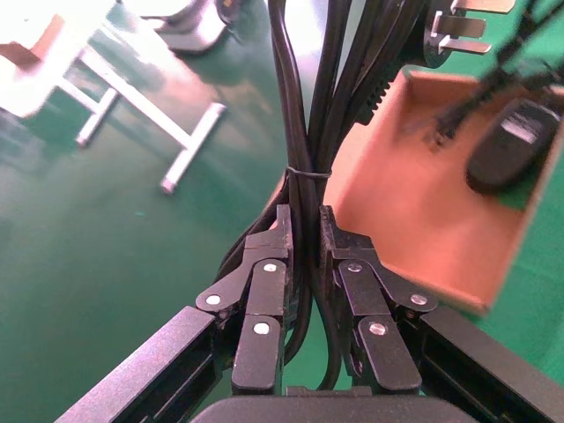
Question: Say which is more distant from the camera: the box at (427, 212) or pixel (267, 94).
Answer: pixel (267, 94)

Question: How far does pixel (183, 40) sit from the box at (427, 212)?
Answer: approximately 0.591 metres

Question: How far into the scene is pixel (40, 391), counting from the camera?
Answer: approximately 0.599 metres

Question: What distance is pixel (140, 245) from the camera at?
Answer: approximately 0.612 metres

Question: Okay, pixel (492, 402) versus pixel (528, 47): which one's closer to the camera?
Answer: pixel (492, 402)

